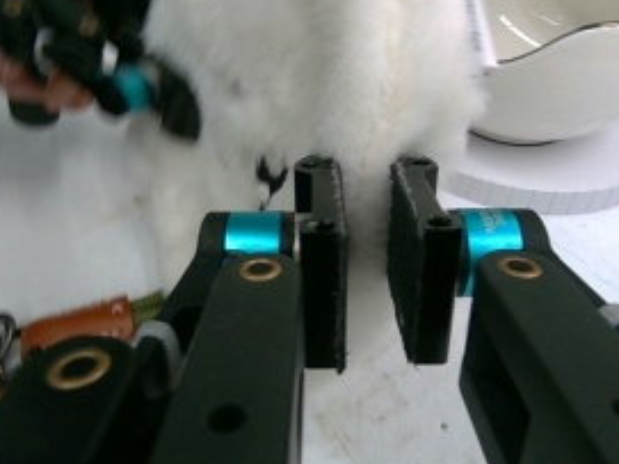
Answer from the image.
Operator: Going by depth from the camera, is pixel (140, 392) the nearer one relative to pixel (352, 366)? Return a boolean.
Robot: true
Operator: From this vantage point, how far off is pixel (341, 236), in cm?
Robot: 8.5 centimeters
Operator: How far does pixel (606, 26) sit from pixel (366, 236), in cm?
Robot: 14.4 centimeters
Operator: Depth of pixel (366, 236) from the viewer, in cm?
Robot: 11.9 centimeters
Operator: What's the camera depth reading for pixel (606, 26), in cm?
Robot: 18.4 centimeters
